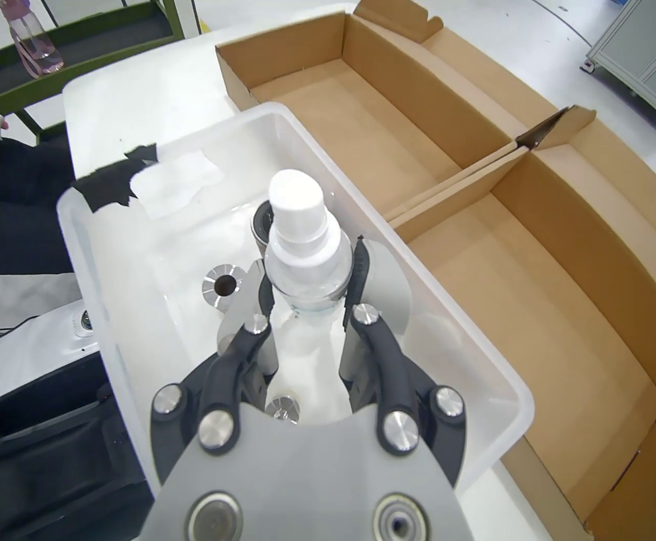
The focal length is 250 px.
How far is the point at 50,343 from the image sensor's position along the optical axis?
0.413m

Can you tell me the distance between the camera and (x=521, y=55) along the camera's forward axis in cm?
158.5

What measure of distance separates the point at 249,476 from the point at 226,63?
39.1cm

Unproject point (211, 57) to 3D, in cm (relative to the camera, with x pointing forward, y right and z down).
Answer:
(37.7, -19.7, -35.7)

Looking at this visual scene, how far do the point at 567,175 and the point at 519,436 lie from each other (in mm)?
268

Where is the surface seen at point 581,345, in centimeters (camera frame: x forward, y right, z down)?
(24.9, 26.6, 8.0)

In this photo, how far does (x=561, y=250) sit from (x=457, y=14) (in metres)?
2.611

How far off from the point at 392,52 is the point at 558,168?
0.834 feet

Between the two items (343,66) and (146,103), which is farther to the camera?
(343,66)

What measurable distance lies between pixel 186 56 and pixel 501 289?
58.2 centimetres

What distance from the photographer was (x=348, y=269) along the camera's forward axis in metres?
0.110

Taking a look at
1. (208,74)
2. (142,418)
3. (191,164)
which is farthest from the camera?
(208,74)

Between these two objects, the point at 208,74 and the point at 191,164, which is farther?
the point at 208,74

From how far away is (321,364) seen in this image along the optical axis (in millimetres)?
230

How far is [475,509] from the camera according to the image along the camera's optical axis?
196mm

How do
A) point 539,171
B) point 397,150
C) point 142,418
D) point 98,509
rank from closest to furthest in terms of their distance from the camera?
point 142,418 < point 539,171 < point 397,150 < point 98,509

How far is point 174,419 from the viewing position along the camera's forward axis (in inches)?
2.51

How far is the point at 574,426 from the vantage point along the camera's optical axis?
22.2 centimetres

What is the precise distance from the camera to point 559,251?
27.3 cm

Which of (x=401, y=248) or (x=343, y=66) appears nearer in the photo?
(x=401, y=248)

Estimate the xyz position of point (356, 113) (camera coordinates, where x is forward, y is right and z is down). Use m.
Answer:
(0.343, 0.040, -0.227)

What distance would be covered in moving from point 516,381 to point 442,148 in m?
0.299

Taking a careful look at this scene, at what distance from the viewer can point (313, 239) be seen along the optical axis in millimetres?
86
